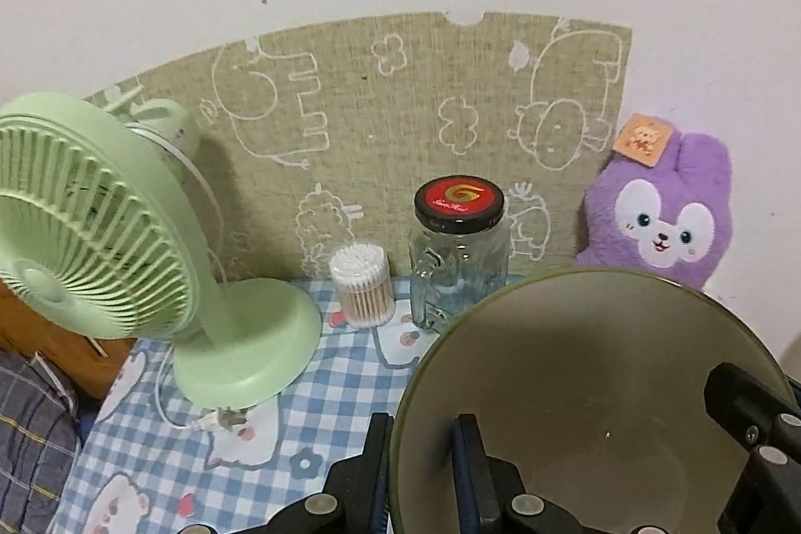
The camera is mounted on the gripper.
How big is the cotton swab tub along its longest side?
[a] 0.014 m
[b] 0.047 m
[c] 0.025 m
[d] 0.086 m
[d] 0.086 m
0.09 m of clearance, enough for the cotton swab tub?
[a] No
[b] Yes
[b] Yes
For this photo, is the checked tablecloth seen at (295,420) or the green desk fan closer to the camera?
[a] the green desk fan
[b] the checked tablecloth
[a] the green desk fan
I'd like the distance from the camera to the cotton swab tub.
[a] 0.196 m
[b] 0.374 m
[b] 0.374 m
